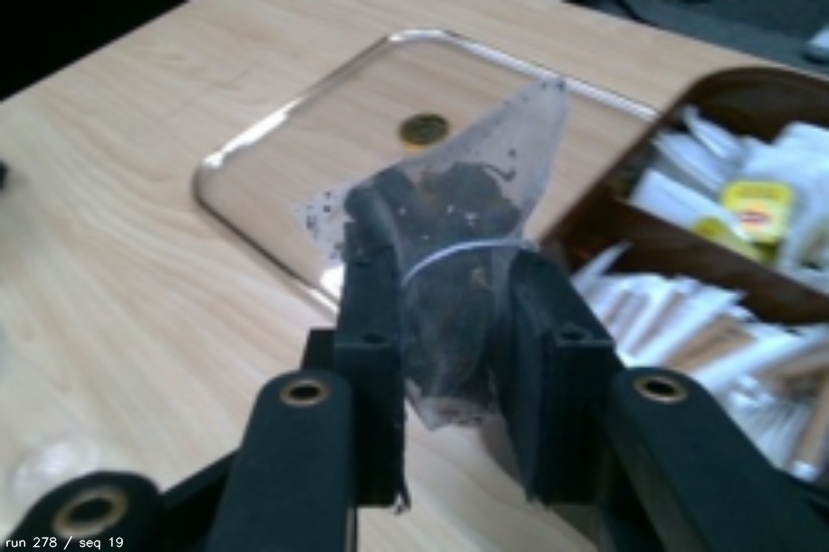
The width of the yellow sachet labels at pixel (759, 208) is 3 cm.
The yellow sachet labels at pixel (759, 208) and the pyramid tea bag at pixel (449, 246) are 24 cm apart.
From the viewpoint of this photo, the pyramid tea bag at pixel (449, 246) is 10 cm away.
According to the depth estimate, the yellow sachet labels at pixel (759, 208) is 28 cm from the camera.
